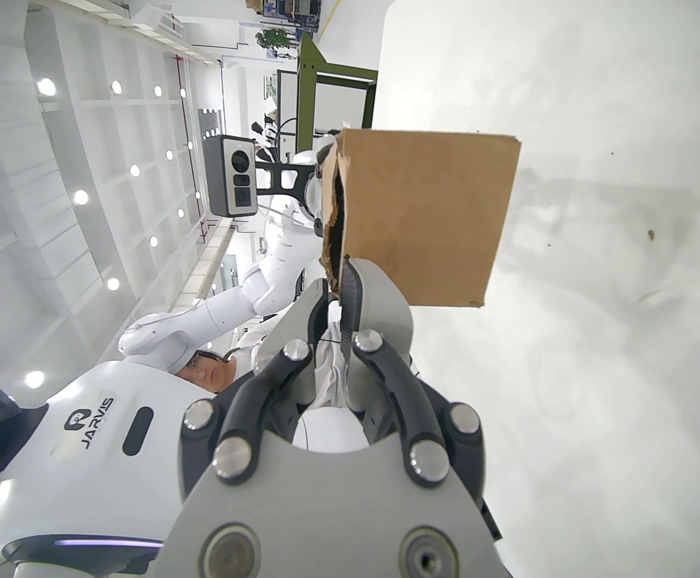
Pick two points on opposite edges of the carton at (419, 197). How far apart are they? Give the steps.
Physical size ~ 8.2 cm
Edges: (414, 305), (423, 132)
Size in pixels = sqrt((423 - 414)**2 + (305 - 132)**2) = 173 px
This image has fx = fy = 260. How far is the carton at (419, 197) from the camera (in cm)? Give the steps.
Depth = focal length * physical size / size in pixels = 260 * 8.2 / 173 = 12.3 cm
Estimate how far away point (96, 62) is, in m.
2.770
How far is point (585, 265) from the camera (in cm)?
19.1
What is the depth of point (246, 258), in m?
5.190
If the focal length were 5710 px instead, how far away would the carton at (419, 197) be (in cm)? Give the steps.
Depth = focal length * physical size / size in pixels = 5710 * 8.2 / 173 = 270.6 cm
